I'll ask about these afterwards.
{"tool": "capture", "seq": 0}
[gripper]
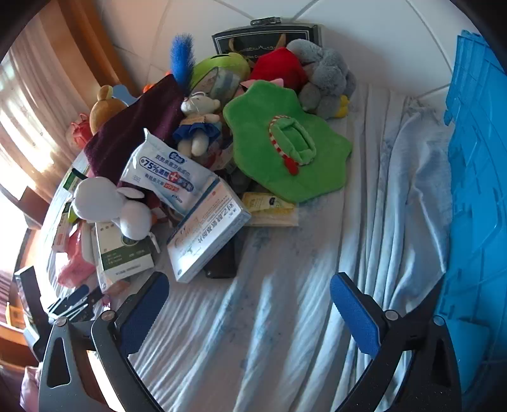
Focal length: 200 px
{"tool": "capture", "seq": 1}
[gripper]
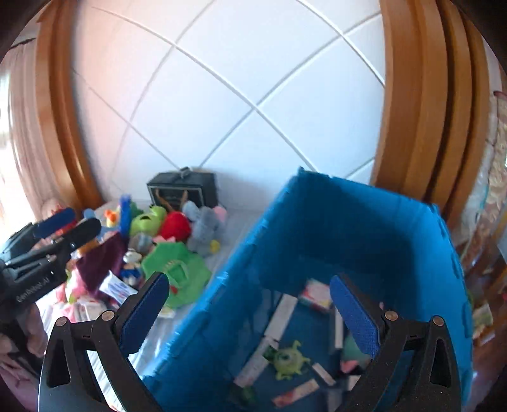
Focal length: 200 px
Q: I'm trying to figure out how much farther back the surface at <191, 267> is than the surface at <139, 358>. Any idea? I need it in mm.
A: 206 mm.
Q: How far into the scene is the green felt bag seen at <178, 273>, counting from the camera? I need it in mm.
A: 508 mm.
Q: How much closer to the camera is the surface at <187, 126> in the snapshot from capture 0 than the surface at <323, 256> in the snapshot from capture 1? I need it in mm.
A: 301 mm.
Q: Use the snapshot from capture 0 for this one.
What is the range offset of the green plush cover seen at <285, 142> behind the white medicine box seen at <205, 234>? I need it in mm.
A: 46 mm.
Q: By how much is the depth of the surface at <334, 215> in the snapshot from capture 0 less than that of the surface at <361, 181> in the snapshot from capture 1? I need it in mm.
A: 339 mm.
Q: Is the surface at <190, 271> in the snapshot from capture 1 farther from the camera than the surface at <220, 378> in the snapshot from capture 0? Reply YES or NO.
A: YES.
